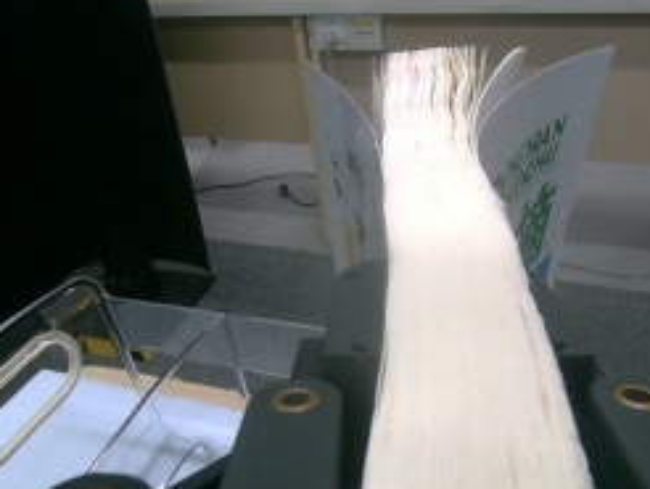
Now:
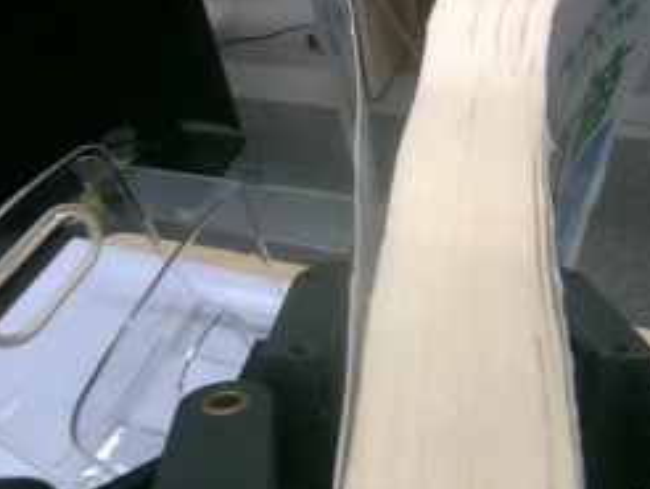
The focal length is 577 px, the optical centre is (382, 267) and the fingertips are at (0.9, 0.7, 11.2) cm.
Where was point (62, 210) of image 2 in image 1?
[48, 337]
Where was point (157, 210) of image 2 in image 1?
[139, 340]
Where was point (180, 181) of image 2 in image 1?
[165, 312]
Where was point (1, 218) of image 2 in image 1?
out of view
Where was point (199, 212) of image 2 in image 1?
[182, 343]
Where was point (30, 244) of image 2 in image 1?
[10, 371]
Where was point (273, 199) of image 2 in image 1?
[253, 331]
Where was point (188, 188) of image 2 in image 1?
[171, 320]
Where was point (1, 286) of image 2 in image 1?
out of view
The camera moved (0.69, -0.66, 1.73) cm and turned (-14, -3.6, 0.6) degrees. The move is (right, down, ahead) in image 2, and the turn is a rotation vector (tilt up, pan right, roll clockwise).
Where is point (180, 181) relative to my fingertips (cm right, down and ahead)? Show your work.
Match in image 1: (165, 312)
Lens distortion: small
Corrected for the turn = (165, 312) rotated by (14, 3.6, -0.6) degrees = (203, 173)
Disparity in x = 203 - 180 = 23 px
Pixels from centre = 203 - 382 = -179 px
Depth = (focal length * move right - pixels from centre * move ahead) / disparity = (577 * 0.69 - (-179) * 1.73) / 23 = (398.13 - (-309.67)) / 23 = 707.8 / 23 = 30.8 cm
Right of the camera = (x - centre x) * depth / focal length = (180 - 382) * 30.8 / 577 = -10.8 cm
Down from the camera = (y - centre y) * depth / focal length = (181 - 267) * 30.8 / 577 = -4.6 cm
Offset = (right, down, depth) - fingertips = (-10.8, -4.6, 30.8) - (0.9, 0.7, 11.2) = (-11.7, -5.3, 19.6) cm
If I closed now, would that point be between the fingertips? no
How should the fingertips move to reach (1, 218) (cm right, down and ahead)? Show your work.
Match in image 1: out of view, so can't triangulate
Estimated depth ≈ 25.9 cm
Right of the camera ≈ -17.3 cm
Down from the camera ≈ -2.3 cm
Offset = (right, down, depth) - fingertips = (-17.3, -2.3, 25.9) - (0.9, 0.7, 11.2) = (-18.2, -3.0, 14.7) cm
If I closed now, would that point be between the fingertips? no
